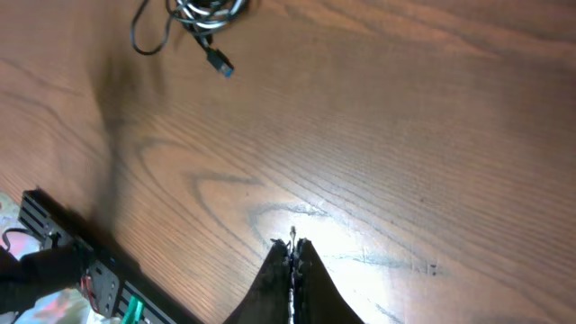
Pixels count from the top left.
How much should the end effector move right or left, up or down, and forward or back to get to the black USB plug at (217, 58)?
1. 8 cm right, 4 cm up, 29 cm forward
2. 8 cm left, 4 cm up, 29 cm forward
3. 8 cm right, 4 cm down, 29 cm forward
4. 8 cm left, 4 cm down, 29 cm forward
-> 2. 8 cm left, 4 cm up, 29 cm forward
